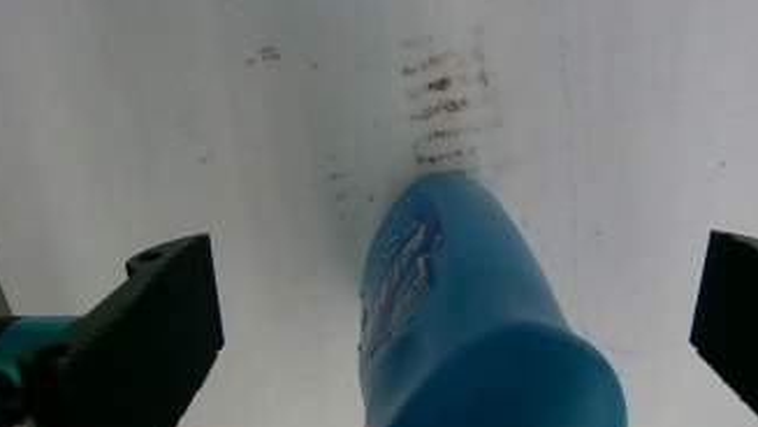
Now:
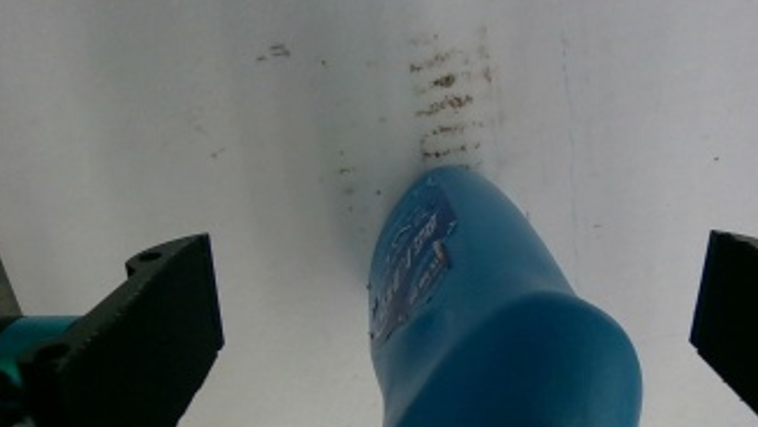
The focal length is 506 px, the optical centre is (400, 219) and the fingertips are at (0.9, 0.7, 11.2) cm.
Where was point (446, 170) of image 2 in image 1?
[439, 177]
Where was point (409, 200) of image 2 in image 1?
[401, 208]
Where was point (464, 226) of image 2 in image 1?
[450, 241]
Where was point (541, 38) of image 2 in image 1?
[539, 39]
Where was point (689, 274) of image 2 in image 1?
[690, 276]
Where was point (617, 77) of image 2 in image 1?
[619, 80]
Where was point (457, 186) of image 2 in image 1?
[448, 196]
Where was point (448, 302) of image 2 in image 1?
[428, 325]
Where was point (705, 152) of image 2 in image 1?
[711, 157]
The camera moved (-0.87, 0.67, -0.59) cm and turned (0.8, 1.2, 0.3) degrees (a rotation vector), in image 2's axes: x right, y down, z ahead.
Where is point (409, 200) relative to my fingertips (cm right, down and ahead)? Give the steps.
In image 1: (401, 208)
Lens distortion: small
Corrected for the turn = (401, 208) rotated by (-0.8, -1.2, -0.3) degrees = (390, 215)
Shift in x = 390 - 409 = -19 px
Pixels from centre = 390 - 400 = -10 px
Depth = (focal length · move right - pixels from centre · move ahead) / shift = (506 · (-0.87) - (-10) · (-0.59)) / (-19) = (-440.22 - 5.9) / (-19) = -446.12 / (-19) = 23.5 cm
Right of the camera = (x - centre x) · depth / focal length = (409 - 400) · 23.5 / 506 = 0.4 cm
Down from the camera = (y - centre y) · depth / focal length = (200 - 219) · 23.5 / 506 = -0.9 cm
Offset = (right, down, depth) - fingertips = (0.4, -0.9, 23.5) - (0.9, 0.7, 11.2) = (-0.5, -1.6, 12.3) cm
Between the fingers? no
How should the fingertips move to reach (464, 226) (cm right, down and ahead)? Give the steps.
In image 1: (450, 241)
Lens distortion: small
Corrected for the turn = (450, 241) rotated by (-0.8, -1.2, -0.3) degrees = (439, 248)
Shift in x = 439 - 464 = -25 px
Pixels from centre = 439 - 400 = 39 px
Depth = (focal length · move right - pixels from centre · move ahead) / shift = (506 · (-0.87) - 39 · (-0.59)) / (-25) = (-440.22 - (-23.01)) / (-25) = -417.21 / (-25) = 16.7 cm
Right of the camera = (x - centre x) · depth / focal length = (464 - 400) · 16.7 / 506 = 2.1 cm
Down from the camera = (y - centre y) · depth / focal length = (226 - 219) · 16.7 / 506 = 0.2 cm
Offset = (right, down, depth) - fingertips = (2.1, 0.2, 16.7) - (0.9, 0.7, 11.2) = (1.2, -0.5, 5.5) cm
Between the fingers? no
